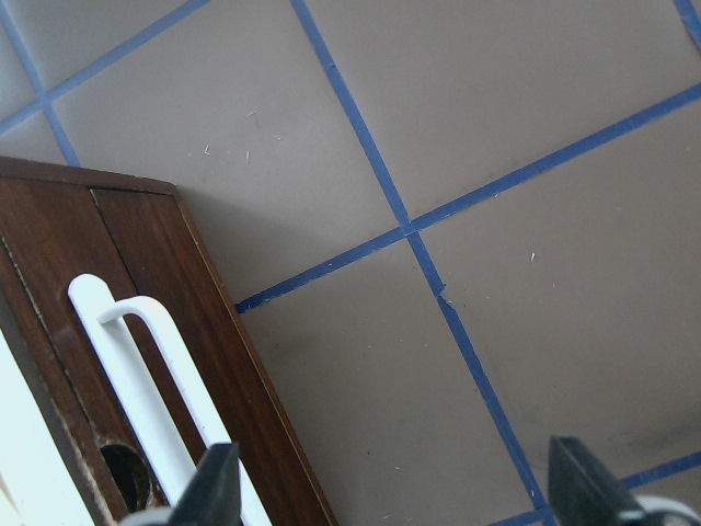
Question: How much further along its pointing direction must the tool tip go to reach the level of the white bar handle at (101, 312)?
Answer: 3.9 in

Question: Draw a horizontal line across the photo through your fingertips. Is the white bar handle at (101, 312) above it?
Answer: yes

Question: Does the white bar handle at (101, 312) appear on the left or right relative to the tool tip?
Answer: left

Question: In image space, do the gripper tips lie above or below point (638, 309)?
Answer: below

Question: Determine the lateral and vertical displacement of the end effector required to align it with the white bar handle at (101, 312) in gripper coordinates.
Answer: left: 5.5 in, up: 0.9 in

